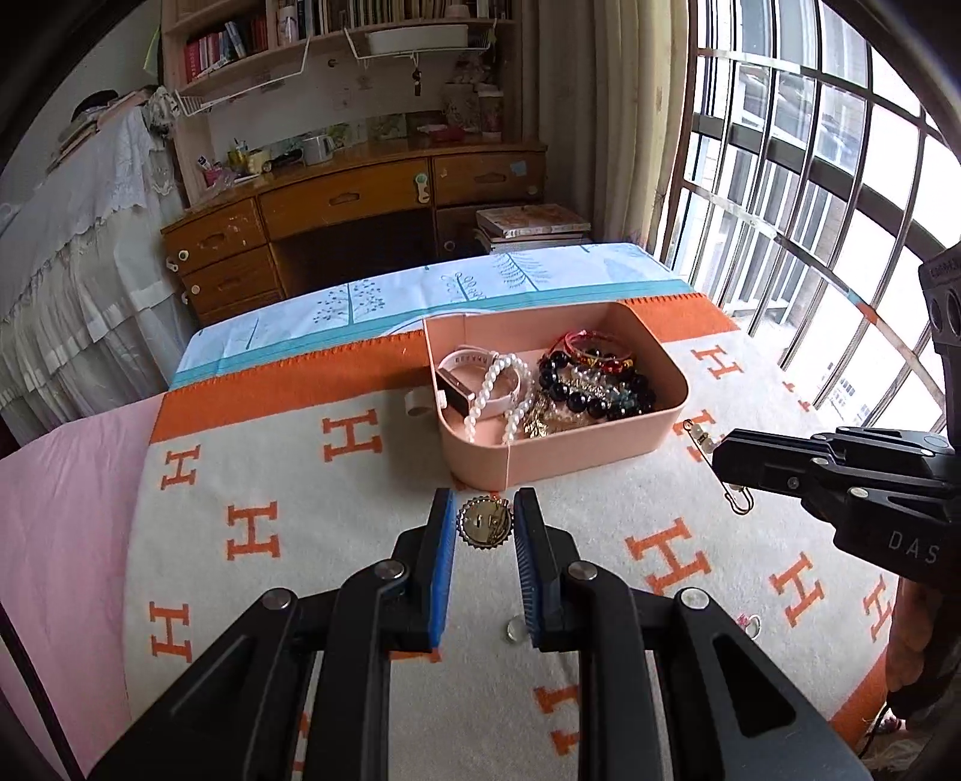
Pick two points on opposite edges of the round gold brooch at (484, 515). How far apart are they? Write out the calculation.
Actual size: about 1.9 cm
Edges: (484, 495), (484, 549)
Size in pixels = 549 - 495 = 54 px
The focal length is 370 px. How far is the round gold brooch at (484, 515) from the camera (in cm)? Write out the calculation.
Distance = focal length * actual size / size in pixels = 370 * 1.9 / 54 = 13.0 cm
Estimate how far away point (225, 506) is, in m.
0.227
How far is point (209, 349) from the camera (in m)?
0.363
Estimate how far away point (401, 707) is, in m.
0.146
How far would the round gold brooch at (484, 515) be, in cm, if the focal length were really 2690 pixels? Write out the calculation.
Distance = focal length * actual size / size in pixels = 2690 * 1.9 / 54 = 94.6 cm
